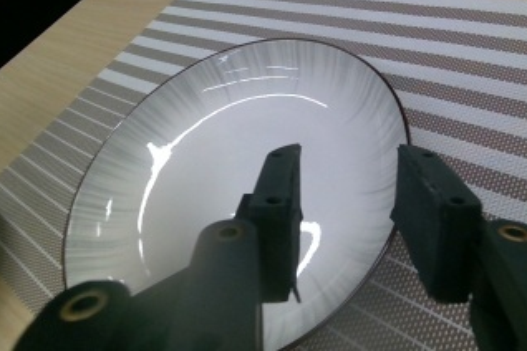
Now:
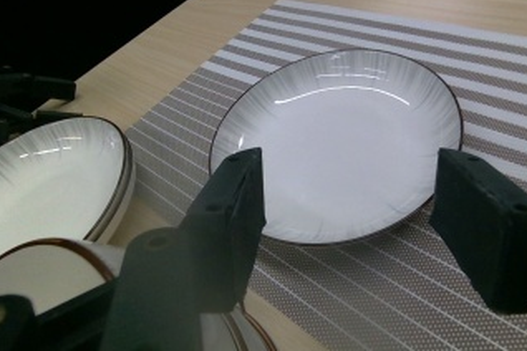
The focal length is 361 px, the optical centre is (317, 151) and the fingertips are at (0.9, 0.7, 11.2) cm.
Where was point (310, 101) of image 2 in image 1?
[218, 117]
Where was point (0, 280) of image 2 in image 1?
out of view
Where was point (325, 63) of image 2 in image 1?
[233, 63]
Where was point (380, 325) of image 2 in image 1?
out of view
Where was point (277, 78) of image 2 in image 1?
[170, 90]
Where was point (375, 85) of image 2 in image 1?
[299, 88]
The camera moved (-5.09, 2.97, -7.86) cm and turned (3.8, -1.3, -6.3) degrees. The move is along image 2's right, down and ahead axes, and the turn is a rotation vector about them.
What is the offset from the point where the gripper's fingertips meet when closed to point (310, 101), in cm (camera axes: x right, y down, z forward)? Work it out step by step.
Match in image 1: (218, 117)
Lens distortion: small
Corrected for the turn = (218, 117) rotated by (-3.8, 1.3, 6.3) degrees = (230, 131)
Disparity in x = 230 - 310 = -80 px
Pixels from centre = 230 - 317 = -87 px
Depth = (focal length × move right - pixels from centre × move ahead) / disparity = (361 × (-5.09) - (-87) × (-7.86)) / (-80) = (-1837.49 - 683.82) / (-80) = -2521.31 / (-80) = 31.5 cm
Right of the camera = (x - centre x) × depth / focal length = (310 - 317) × 31.5 / 361 = -0.6 cm
Down from the camera = (y - centre y) × depth / focal length = (101 - 151) × 31.5 / 361 = -4.4 cm
Offset = (right, down, depth) - fingertips = (-0.6, -4.4, 31.5) - (0.9, 0.7, 11.2) = (-1.5, -5.1, 20.3) cm
Is that point where the fingertips would close? no
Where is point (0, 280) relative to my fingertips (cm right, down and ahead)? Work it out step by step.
Match in image 1: out of view, so can't triangulate
Depth by eye ≈ 10.7 cm
Right of the camera = (x - centre x) × depth / focal length = (0 - 317) × 10.7 / 361 = -9.4 cm
Down from the camera = (y - centre y) × depth / focal length = (280 - 151) × 10.7 / 361 = 3.8 cm
Offset = (right, down, depth) - fingertips = (-9.4, 3.8, 10.7) - (0.9, 0.7, 11.2) = (-10.3, 3.1, -0.5) cm
Is that point where the fingertips would close? no
